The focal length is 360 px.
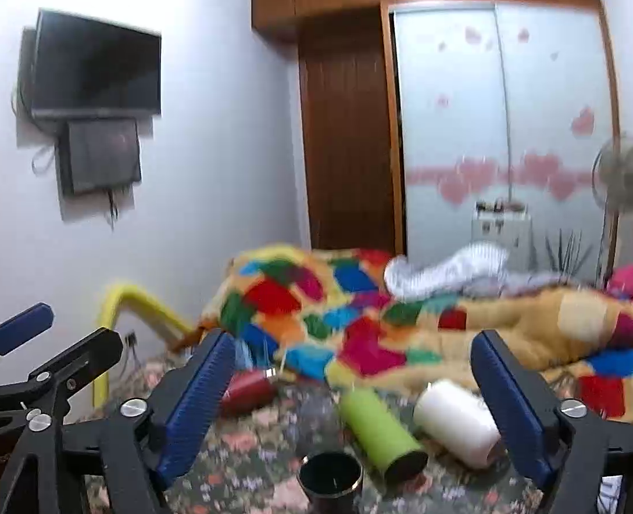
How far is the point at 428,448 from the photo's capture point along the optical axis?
450 mm

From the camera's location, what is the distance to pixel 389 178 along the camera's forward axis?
9.406 ft

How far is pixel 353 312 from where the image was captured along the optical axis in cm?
108.8

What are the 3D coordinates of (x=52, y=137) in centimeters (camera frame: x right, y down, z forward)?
(-103.9, -44.1, 105.5)

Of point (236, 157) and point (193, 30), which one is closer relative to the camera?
point (193, 30)

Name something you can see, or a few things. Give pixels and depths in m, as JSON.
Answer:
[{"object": "red bottle", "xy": [249, 390], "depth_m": 0.583}, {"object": "white cup", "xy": [458, 423], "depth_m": 0.403}, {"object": "green bottle", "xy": [382, 435], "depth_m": 0.428}]

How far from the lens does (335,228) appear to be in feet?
10.463

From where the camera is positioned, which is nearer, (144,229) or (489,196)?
(144,229)

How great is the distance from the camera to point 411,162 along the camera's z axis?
223.4cm

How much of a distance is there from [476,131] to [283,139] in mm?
1610

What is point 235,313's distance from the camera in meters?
1.052

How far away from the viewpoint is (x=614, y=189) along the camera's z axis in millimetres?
1328

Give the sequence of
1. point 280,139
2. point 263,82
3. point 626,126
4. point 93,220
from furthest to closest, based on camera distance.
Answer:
1. point 280,139
2. point 263,82
3. point 626,126
4. point 93,220

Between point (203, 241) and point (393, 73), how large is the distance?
1.590 metres

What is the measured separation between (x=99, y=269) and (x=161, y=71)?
1.046m

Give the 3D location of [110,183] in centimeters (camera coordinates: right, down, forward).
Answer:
(-87.0, -29.6, 130.9)

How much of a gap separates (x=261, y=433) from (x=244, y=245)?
2.001 meters

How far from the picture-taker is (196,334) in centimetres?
111.1
